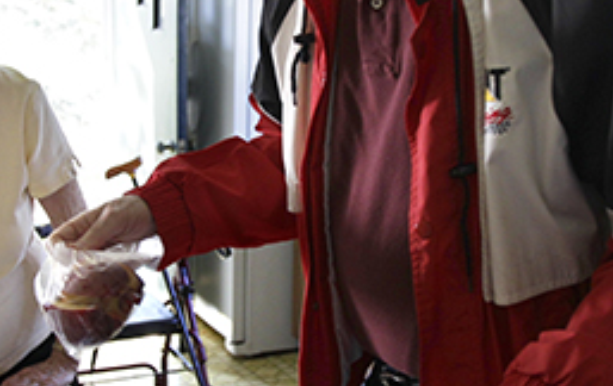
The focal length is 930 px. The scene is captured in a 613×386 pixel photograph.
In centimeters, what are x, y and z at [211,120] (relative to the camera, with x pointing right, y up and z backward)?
(-44, 33, -424)

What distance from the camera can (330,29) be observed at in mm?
1138

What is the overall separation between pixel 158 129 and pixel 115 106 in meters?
0.79

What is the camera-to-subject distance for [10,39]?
5.01 m

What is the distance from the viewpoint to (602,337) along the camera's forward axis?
0.79 metres

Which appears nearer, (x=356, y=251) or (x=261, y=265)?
(x=356, y=251)

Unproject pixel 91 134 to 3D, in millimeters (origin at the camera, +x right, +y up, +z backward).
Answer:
(-1248, 339, -5296)

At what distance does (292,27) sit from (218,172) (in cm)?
22

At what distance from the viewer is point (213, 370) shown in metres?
3.88

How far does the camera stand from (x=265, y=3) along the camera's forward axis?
133cm

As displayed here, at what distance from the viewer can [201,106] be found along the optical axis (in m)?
4.31

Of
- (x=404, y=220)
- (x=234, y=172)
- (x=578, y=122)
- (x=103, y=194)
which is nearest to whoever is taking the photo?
(x=578, y=122)

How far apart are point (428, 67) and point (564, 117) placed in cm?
15

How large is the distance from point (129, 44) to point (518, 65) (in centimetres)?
410

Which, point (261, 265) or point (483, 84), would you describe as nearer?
point (483, 84)

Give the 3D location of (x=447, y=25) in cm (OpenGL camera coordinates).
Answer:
(14, 17, -96)

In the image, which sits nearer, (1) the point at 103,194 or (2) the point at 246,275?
(2) the point at 246,275

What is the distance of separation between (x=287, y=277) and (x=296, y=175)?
2.89m

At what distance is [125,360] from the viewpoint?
153 inches

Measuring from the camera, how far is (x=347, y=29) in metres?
1.14

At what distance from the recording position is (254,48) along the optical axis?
3.84 metres

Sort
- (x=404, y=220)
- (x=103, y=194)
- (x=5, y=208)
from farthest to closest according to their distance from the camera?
(x=103, y=194) > (x=5, y=208) > (x=404, y=220)

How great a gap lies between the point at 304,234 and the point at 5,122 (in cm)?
83
